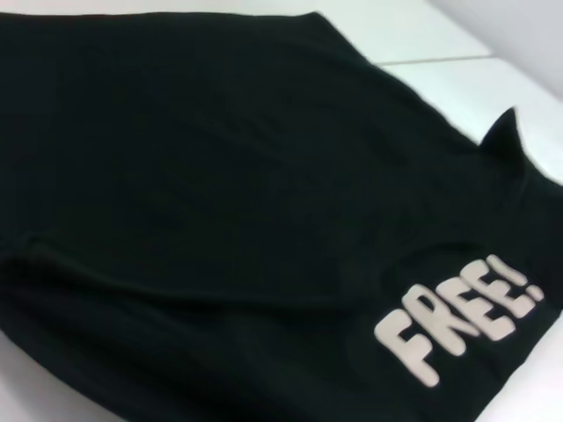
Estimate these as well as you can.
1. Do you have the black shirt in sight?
Yes.
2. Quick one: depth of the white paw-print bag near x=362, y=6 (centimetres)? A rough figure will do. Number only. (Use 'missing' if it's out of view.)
missing
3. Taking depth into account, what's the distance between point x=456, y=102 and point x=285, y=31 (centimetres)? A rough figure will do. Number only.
23
